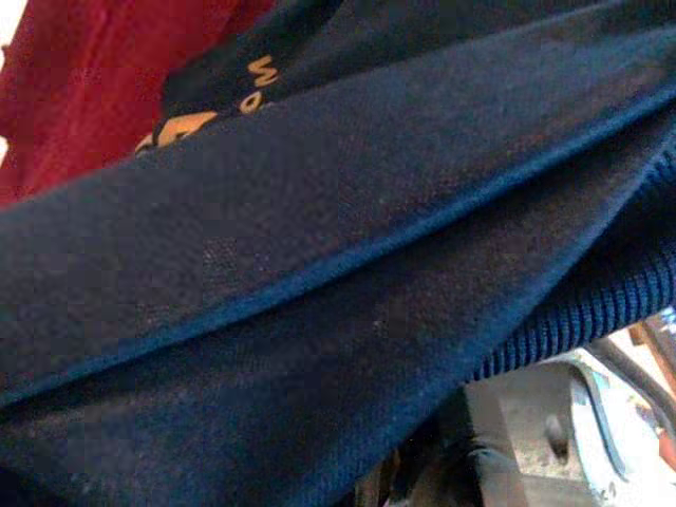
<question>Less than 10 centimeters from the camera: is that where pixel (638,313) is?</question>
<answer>Yes</answer>
